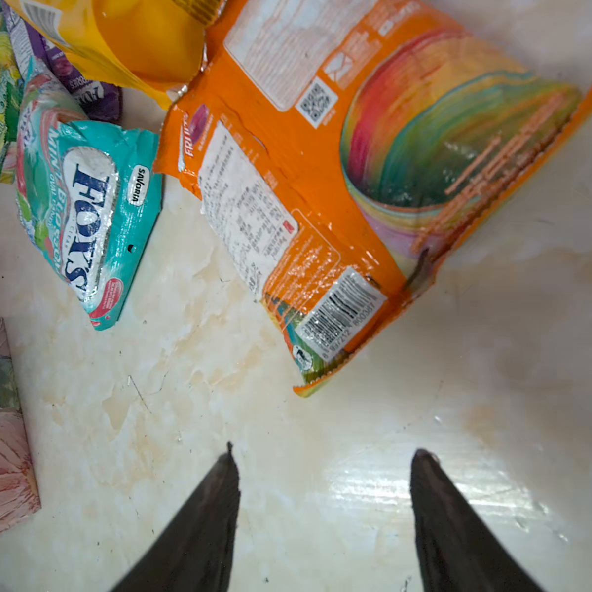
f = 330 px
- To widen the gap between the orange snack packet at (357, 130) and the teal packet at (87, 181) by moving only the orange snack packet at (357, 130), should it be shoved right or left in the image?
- right
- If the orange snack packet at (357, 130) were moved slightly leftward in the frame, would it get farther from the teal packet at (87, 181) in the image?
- no
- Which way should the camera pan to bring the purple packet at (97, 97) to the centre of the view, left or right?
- left
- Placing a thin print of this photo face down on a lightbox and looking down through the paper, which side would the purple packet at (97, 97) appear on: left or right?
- right
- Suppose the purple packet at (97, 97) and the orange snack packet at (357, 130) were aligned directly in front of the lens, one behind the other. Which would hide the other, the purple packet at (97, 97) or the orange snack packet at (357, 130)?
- the orange snack packet
